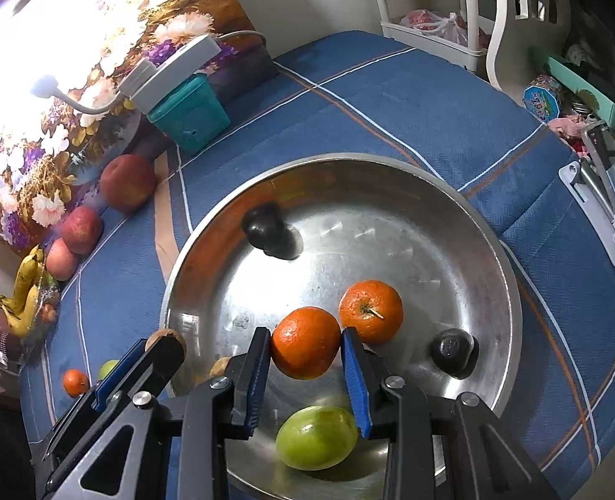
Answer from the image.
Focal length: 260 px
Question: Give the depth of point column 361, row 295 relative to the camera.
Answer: About 13.5 centimetres.

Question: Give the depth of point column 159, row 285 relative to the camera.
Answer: About 21.2 centimetres.

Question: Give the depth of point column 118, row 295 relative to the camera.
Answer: About 23.1 centimetres.

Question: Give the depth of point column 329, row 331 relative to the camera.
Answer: About 11.1 centimetres.

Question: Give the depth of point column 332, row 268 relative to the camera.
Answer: About 17.7 centimetres.

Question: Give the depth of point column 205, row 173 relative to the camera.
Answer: About 25.8 centimetres.

